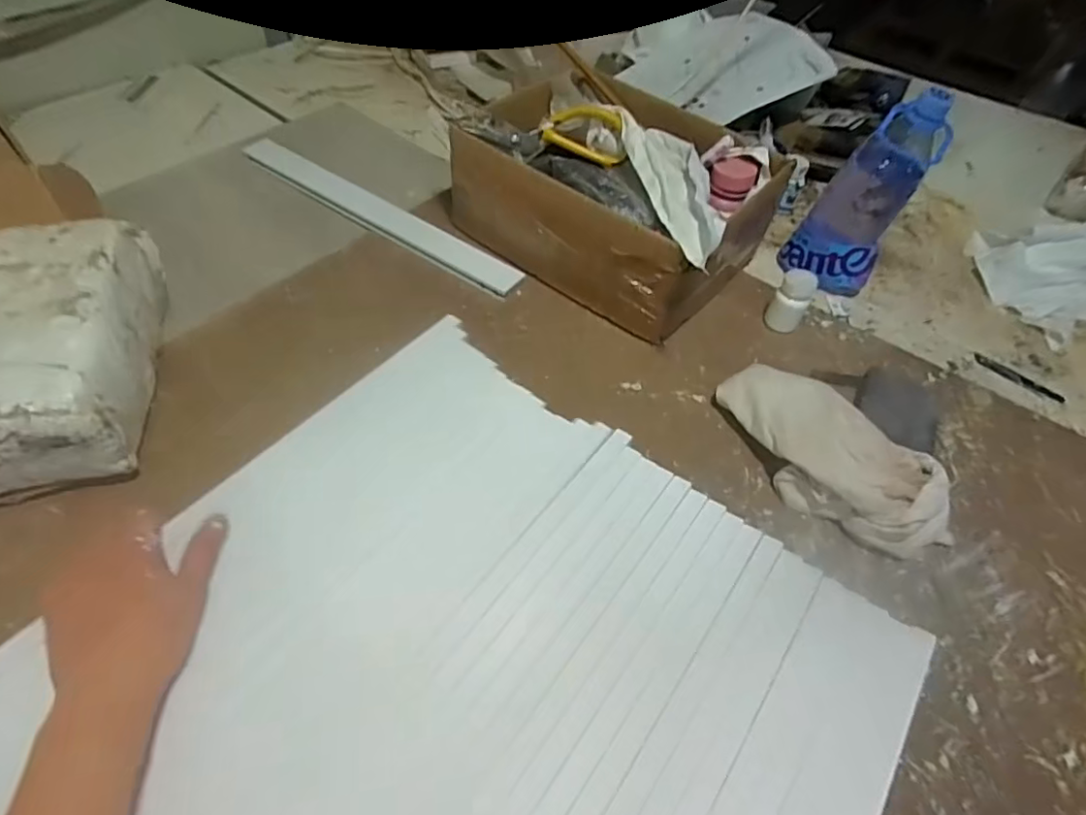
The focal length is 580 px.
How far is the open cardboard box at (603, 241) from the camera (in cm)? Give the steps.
Edge pixels: (450, 123), (742, 270)
Real size ≈ 37.7 cm
Apparent size = √((742 − 450)² + (270 − 123)²) = 327 px
Depth = focal length × real size / apparent size = 580 × 37.7 / 327 = 66.9 cm
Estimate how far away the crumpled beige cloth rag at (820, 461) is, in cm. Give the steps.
Edge pixels: (718, 385), (952, 544)
Real size ≈ 24.7 cm
Apparent size = √((952 − 718)² + (544 − 385)²) = 283 px
Depth = focal length × real size / apparent size = 580 × 24.7 / 283 = 50.6 cm
